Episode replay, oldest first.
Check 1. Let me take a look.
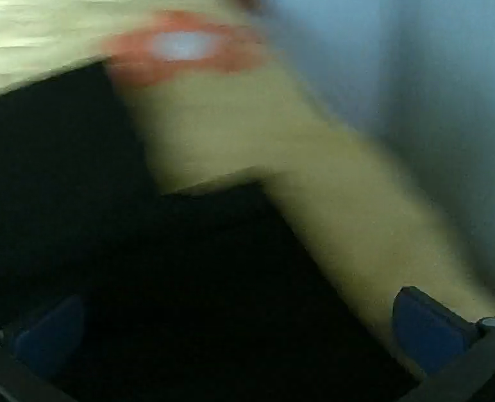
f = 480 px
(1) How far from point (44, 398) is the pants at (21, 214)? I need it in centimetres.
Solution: Around 15.5cm, point to point.
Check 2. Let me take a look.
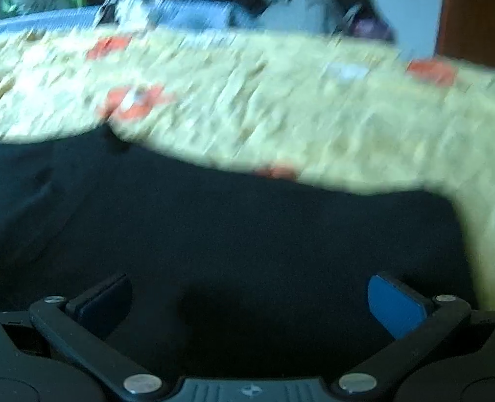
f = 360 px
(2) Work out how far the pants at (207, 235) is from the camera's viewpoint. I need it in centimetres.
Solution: It's about 18.9cm away.
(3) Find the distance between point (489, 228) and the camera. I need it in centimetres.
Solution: Somewhere near 20.7cm.
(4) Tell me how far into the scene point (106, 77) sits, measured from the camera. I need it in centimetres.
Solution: 46.1cm from the camera.
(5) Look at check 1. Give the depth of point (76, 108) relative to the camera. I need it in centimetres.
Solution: 25.8cm or so.
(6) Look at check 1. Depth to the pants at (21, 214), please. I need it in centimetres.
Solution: 20.1cm.
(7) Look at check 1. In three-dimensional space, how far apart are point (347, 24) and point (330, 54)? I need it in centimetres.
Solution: Approximately 12.7cm.
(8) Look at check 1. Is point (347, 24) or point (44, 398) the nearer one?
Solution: Should be point (44, 398).
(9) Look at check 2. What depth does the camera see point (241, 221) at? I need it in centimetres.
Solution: 19.8cm.
